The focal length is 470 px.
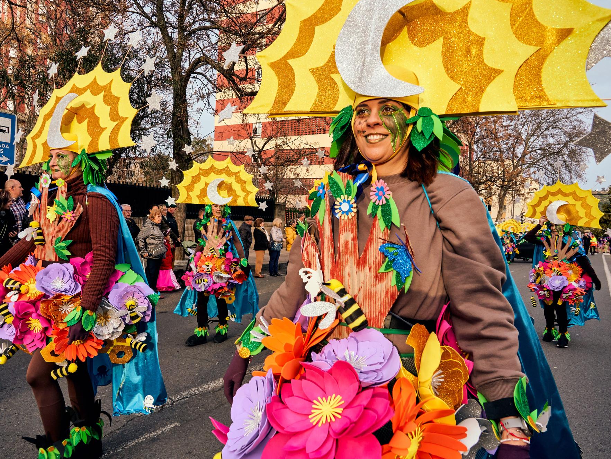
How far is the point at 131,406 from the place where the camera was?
119 inches

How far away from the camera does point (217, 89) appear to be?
12.7m

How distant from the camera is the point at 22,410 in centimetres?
382

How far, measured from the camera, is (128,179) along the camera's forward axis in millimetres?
25101

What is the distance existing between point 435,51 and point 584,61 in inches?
19.8

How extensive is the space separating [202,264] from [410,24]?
5035 mm

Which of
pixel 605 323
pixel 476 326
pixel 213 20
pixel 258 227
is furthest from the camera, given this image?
pixel 258 227

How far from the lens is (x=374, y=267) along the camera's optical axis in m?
1.65

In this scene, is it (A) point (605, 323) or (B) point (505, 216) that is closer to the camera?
(A) point (605, 323)

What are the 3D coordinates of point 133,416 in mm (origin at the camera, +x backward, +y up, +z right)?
(-3869, -1557, -1438)

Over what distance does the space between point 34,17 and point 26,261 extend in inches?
519

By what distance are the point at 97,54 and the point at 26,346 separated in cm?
936

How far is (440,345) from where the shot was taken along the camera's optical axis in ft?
5.10

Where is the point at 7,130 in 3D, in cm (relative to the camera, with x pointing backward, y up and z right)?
(-668, 143, -433)

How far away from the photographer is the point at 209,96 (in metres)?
12.7

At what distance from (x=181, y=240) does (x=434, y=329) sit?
42.2 feet

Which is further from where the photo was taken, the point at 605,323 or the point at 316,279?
the point at 605,323

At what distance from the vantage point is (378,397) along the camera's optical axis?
1.33 metres

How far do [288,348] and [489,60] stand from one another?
1.27 metres

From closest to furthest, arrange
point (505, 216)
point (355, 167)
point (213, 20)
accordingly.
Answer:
point (355, 167), point (213, 20), point (505, 216)

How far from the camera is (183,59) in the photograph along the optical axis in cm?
1245

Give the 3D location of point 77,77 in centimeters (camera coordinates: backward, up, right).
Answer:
(-344, 113, -170)
